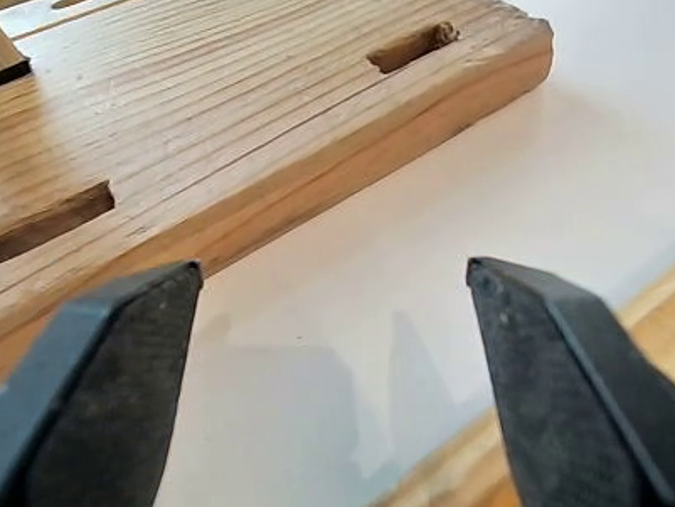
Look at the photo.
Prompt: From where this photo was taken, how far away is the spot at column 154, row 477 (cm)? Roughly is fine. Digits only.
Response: 8

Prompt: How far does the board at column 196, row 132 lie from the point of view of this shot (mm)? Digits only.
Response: 156

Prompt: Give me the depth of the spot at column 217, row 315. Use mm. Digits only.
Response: 145

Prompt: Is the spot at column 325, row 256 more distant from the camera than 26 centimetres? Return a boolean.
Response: false

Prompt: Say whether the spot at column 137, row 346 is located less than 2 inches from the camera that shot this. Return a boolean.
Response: false

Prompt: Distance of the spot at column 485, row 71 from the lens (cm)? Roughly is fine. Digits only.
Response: 17

